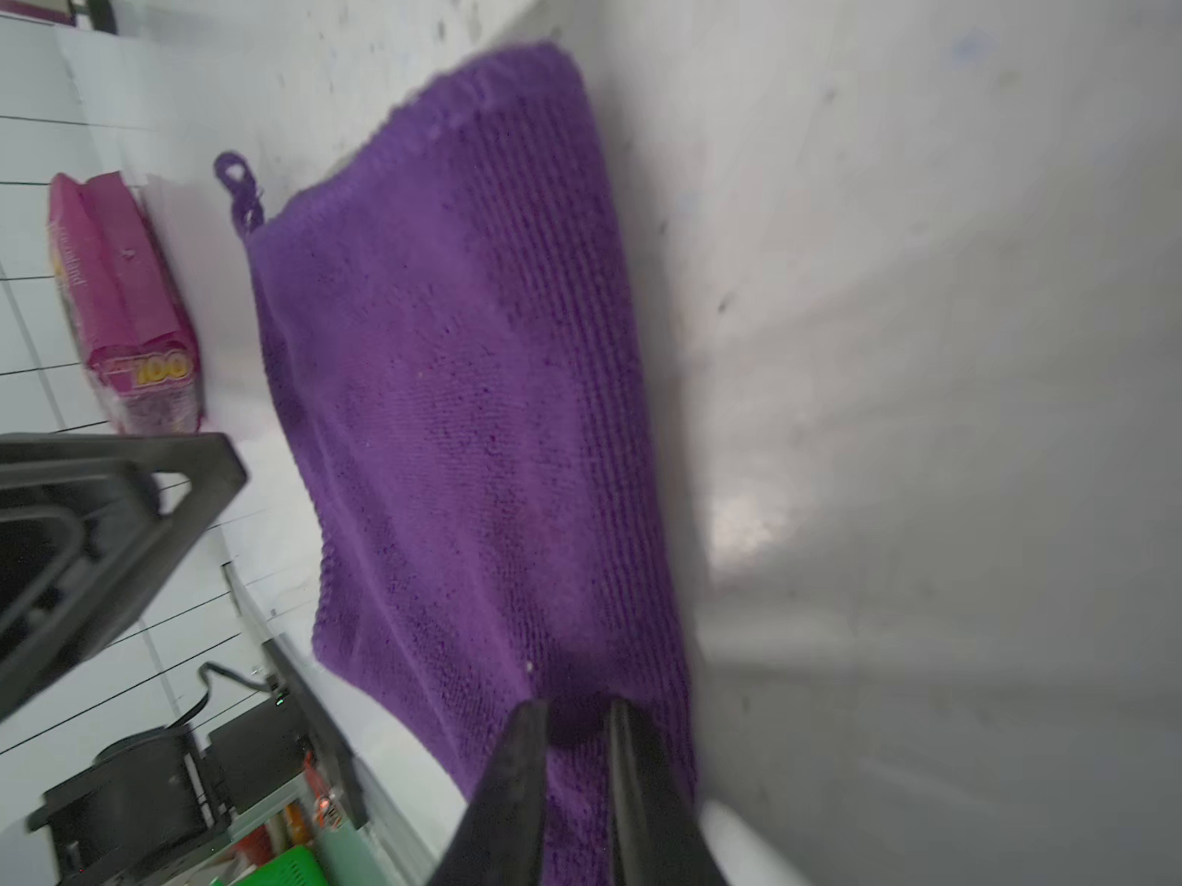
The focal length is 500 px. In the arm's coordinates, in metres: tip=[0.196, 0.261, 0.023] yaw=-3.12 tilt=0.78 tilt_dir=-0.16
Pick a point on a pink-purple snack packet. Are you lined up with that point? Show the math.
Pink-purple snack packet: pixel (122, 308)
Where the gripper would land, going straight down: (587, 726)
Offset right in the image ≈ -0.386 m
Offset up in the image ≈ 0.049 m
Image right, in the arm's axes = (cos(yaw), sin(yaw)) = (cos(-3.12), sin(-3.12)) = (-1.000, -0.022)
Image up, in the arm's axes = (-sin(yaw), cos(yaw)) = (0.022, -1.000)
Move = offset right · image right + offset up · image up = -0.386 · (-1.000, -0.022) + 0.049 · (0.022, -1.000) = (0.387, -0.041) m
Goal = tip + move = (0.196, 0.261) + (0.387, -0.041) = (0.583, 0.220) m
Distance to move = √(0.387² + (-0.041)²) = 0.389 m
Lined up (within 0.02 m)? 0.389 ≥ 0.02, so no
